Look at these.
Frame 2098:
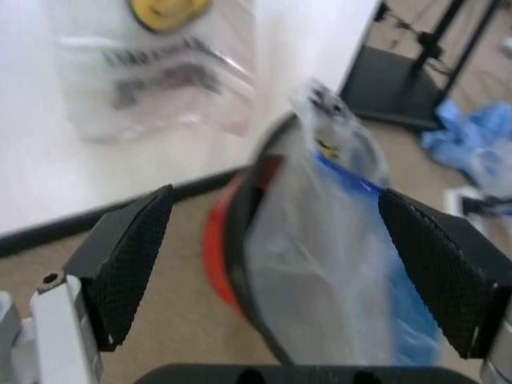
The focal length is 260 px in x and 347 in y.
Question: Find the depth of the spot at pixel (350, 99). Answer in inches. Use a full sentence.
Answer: The estimated depth of the spot at pixel (350, 99) from the camera is 41.9 inches.

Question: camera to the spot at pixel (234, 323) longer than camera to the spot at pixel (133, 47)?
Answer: yes

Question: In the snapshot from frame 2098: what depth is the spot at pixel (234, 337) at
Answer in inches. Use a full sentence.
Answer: The distance from the camera to the spot at pixel (234, 337) is 22.6 inches.

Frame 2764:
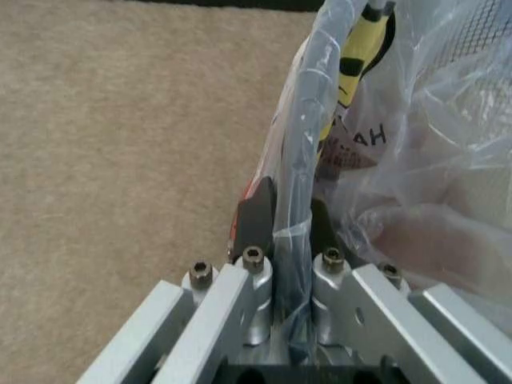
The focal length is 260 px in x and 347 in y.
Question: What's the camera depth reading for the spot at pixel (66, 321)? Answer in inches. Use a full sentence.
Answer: In camera coordinates, the spot at pixel (66, 321) has a depth of 13.6 inches.

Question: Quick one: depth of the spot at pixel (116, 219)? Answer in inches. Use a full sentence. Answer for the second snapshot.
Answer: The distance between the camera and the spot at pixel (116, 219) comes out to 14.8 inches.

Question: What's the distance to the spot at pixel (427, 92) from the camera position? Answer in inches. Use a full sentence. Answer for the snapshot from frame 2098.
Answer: Relative to the camera, the spot at pixel (427, 92) sits at a depth of 50.2 inches.

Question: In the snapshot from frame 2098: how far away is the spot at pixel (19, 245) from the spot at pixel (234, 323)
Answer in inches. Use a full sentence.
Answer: distance from the spot at pixel (234, 323) to the spot at pixel (19, 245) is roughly 17.9 inches

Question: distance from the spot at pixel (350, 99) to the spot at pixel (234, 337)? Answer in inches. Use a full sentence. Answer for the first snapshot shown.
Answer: The 3D distance between the spot at pixel (350, 99) and the spot at pixel (234, 337) comes to 33.3 inches.

